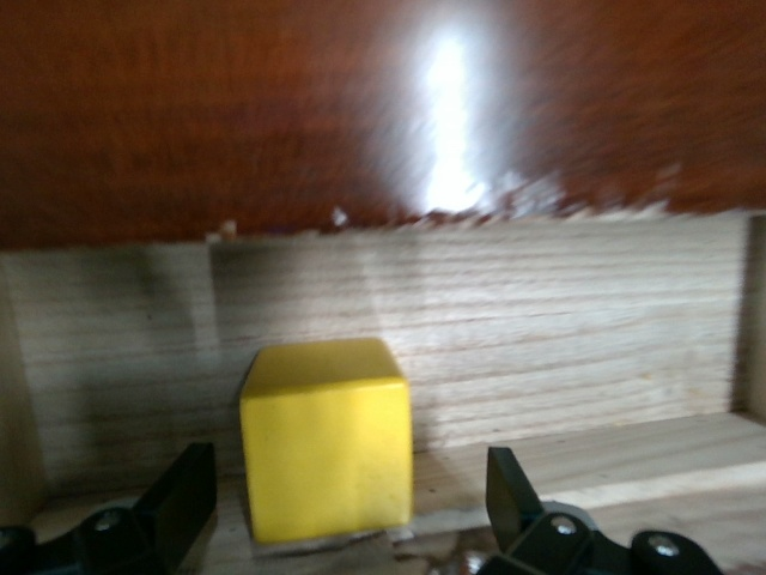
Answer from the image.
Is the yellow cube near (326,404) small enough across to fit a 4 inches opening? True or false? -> true
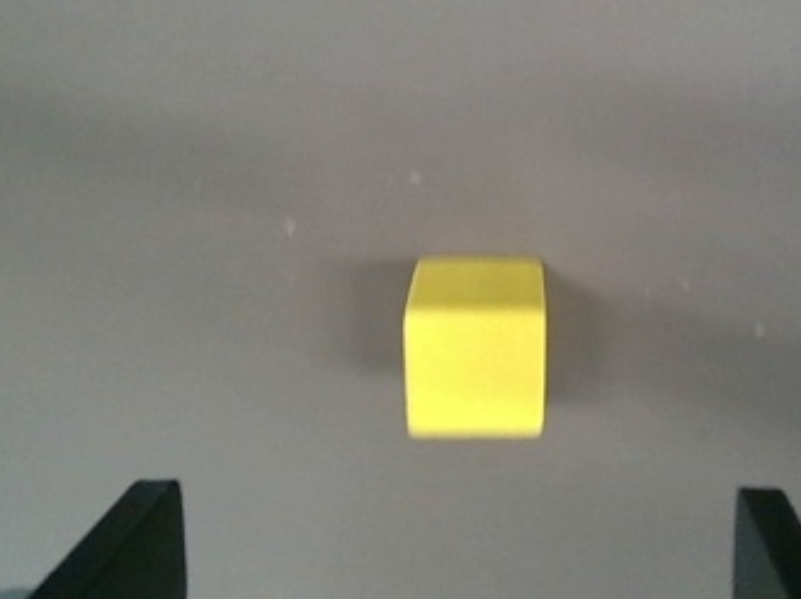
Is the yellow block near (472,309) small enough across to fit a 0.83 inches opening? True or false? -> false
